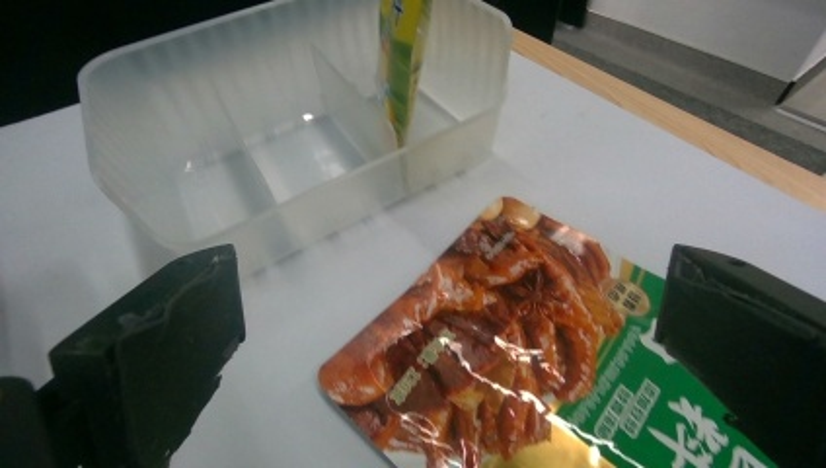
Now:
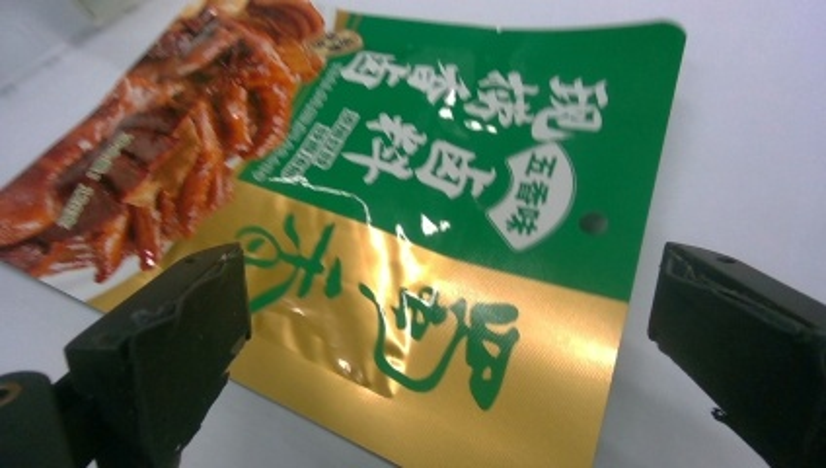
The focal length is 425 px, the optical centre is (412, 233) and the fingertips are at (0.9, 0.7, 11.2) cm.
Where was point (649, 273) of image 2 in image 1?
out of view
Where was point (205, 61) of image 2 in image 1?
[512, 278]
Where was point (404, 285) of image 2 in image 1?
out of view
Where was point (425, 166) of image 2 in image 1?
out of view
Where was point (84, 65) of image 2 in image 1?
[393, 231]
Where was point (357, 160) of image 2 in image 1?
[663, 441]
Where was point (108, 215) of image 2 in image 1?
[432, 405]
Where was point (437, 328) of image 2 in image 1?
out of view
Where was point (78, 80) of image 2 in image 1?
[390, 246]
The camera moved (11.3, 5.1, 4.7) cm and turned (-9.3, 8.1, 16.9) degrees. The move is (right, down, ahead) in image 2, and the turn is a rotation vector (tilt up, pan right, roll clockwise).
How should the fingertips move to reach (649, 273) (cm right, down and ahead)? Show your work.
Same point in image 1: out of view, so can't triangulate
Depth ~ 12.7 cm
Right of the camera = (x - centre x) * depth / focal length = (649 - 412) * 12.7 / 425 = 7.1 cm
Down from the camera = (y - centre y) * depth / focal length = (273 - 233) * 12.7 / 425 = 1.2 cm
Offset = (right, down, depth) - fingertips = (7.1, 1.2, 12.7) - (0.9, 0.7, 11.2) = (6.2, 0.5, 1.5) cm
Is that point where the fingertips would close? no
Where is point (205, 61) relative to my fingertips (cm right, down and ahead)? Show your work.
Same point in image 1: (512, 278)
Lens distortion: small
With the camera's turn undone = (512, 278) rotated by (9.3, -8.1, -16.9) degrees = (449, 188)
Shift in x = 449 - 205 = 244 px
Pixels from centre = 449 - 412 = 37 px
Depth = (focal length * move right - pixels from centre * move ahead) / shift = (425 * 11.3 - 37 * 4.7) / 244 = (4802.5 - 173.9) / 244 = 4628.6 / 244 = 19.0 cm
Right of the camera = (x - centre x) * depth / focal length = (205 - 412) * 19.0 / 425 = -9.3 cm
Down from the camera = (y - centre y) * depth / focal length = (61 - 233) * 19.0 / 425 = -7.7 cm
Offset = (right, down, depth) - fingertips = (-9.3, -7.7, 19.0) - (0.9, 0.7, 11.2) = (-10.2, -8.4, 7.8) cm
Is that point where the fingertips would close? no
